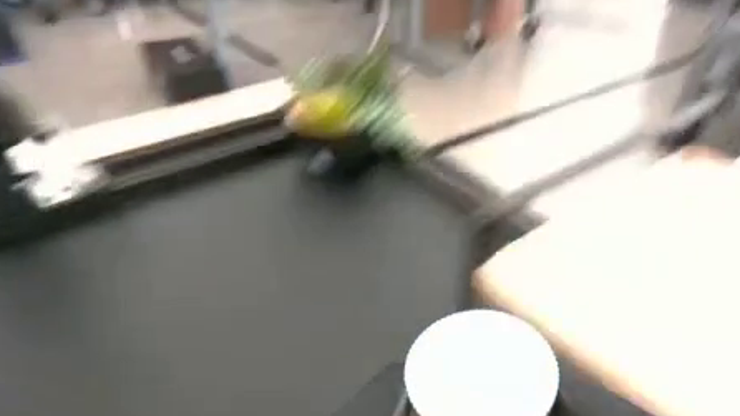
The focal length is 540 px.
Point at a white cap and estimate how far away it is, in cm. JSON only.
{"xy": [480, 360], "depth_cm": 9.2}
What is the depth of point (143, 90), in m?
2.715
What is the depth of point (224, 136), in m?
0.613
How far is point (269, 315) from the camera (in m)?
0.429
